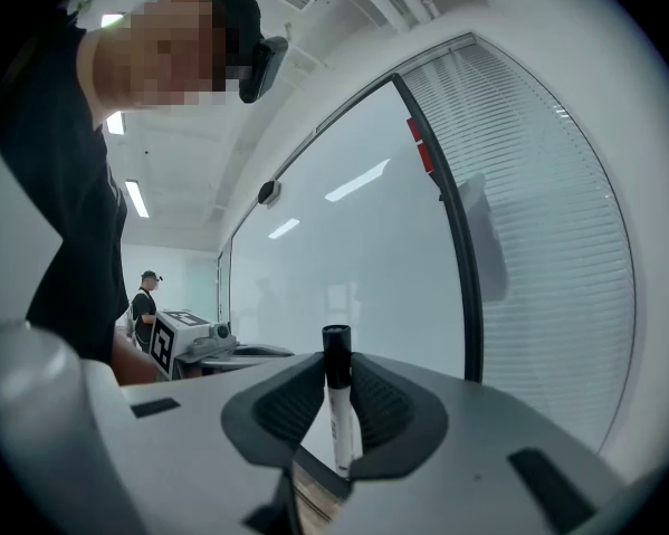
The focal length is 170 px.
From the camera's point of view, is point <359, 277> more than 100 millimetres away? Answer: Yes.
In three-dimensional space, how far apart are point <190, 351> and point <468, 365>? Answer: 310 millimetres.
Need to know if point <277, 222> is further from the camera than point <468, 365>. Answer: Yes.
What distance separates point <204, 249> from point <277, 222>? Answer: 4709 millimetres.
Point <256, 248> — depth? Answer: 678 millimetres.
